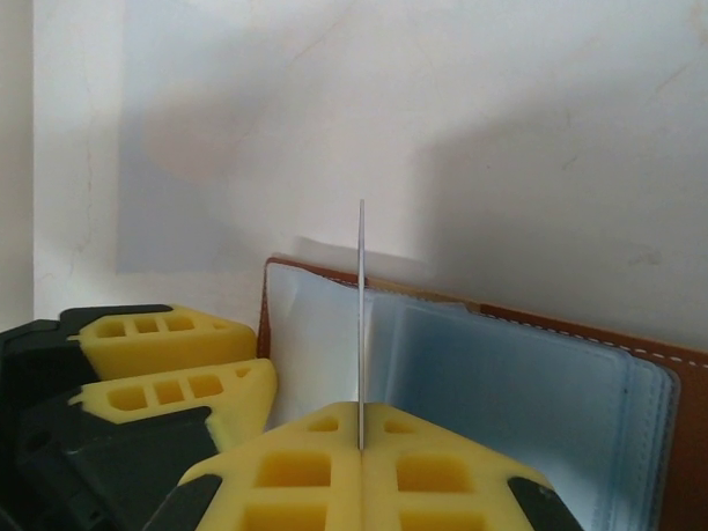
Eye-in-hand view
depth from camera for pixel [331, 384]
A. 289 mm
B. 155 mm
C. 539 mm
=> B.
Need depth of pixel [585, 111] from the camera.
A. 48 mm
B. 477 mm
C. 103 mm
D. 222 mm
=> C.
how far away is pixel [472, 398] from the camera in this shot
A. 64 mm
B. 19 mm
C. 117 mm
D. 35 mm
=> C.
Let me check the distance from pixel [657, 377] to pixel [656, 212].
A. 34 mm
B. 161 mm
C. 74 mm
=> A.
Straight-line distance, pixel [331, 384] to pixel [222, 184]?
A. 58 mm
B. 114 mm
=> B.
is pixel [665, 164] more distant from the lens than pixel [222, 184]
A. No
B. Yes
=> A.
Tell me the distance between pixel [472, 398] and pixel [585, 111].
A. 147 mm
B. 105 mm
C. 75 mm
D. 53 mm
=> C.
